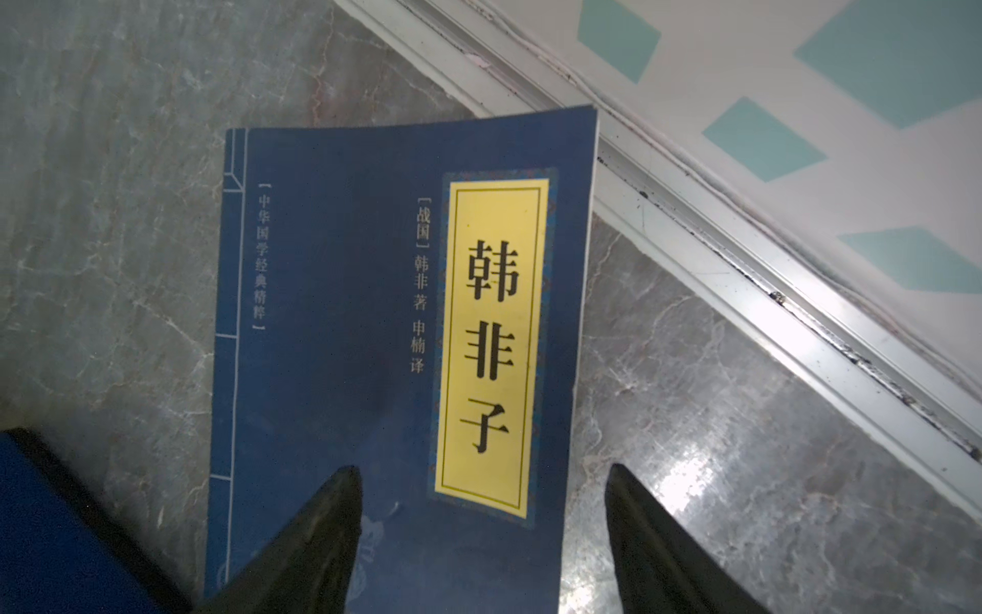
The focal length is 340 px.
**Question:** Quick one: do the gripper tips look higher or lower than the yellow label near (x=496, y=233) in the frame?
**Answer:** lower

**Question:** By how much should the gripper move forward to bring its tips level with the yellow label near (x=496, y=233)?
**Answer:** 3.5 centimeters

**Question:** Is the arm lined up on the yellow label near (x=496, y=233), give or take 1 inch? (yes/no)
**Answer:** no

